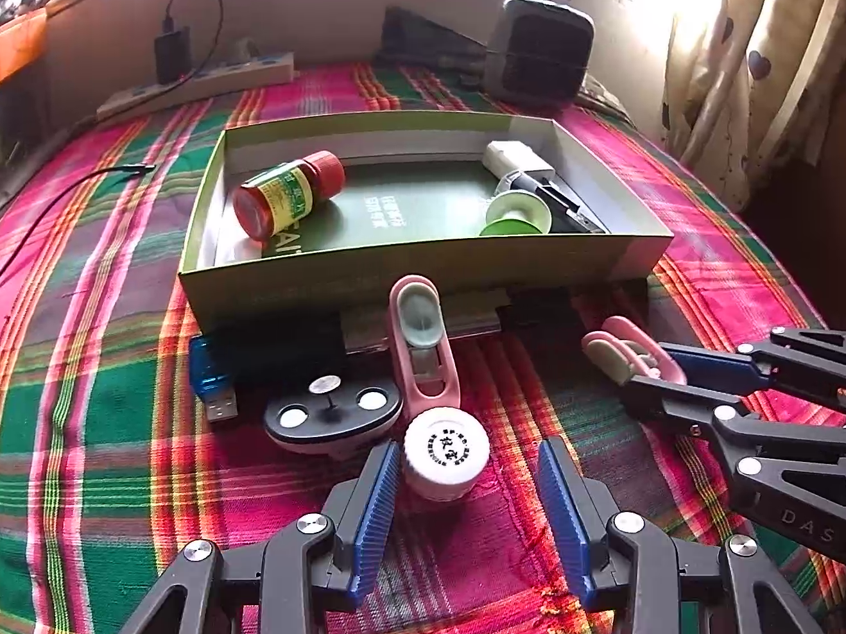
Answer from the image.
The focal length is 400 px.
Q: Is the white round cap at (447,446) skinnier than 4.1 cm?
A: yes
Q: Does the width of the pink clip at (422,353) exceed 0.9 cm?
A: yes
